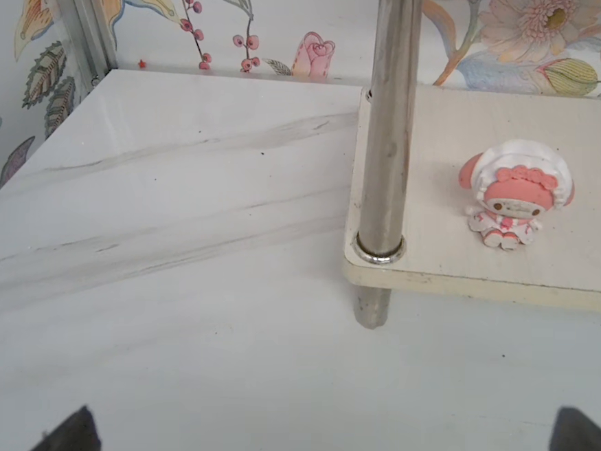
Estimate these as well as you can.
### distance camera the point at column 173, row 390
11 in.

### Of the point at column 85, row 305 and the point at column 287, row 392, which has the smaller depth?
The point at column 287, row 392.

### How much distance separates the camera from the point at column 570, row 91?
21 in.

### How much is the distance from the point at column 507, row 394 to the point at column 51, row 405?
11 in.

### Give an estimate of the distance between the point at column 570, row 91 and the point at column 173, row 390.
21 in.

### Could you estimate how far the point at column 51, row 405 is from the camera?
11 in.

### What distance separates the point at column 399, row 29 from the camera?
7 in.

